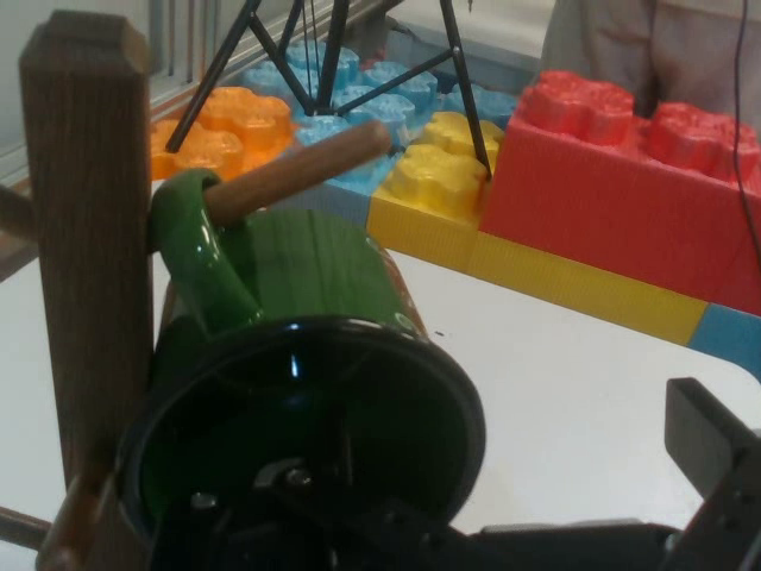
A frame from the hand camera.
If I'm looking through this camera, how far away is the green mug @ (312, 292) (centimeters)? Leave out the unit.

18.3

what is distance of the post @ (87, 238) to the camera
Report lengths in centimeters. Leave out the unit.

16.5

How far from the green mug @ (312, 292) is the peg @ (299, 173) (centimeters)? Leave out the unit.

3.1

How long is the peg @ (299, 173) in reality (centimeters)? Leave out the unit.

4.9

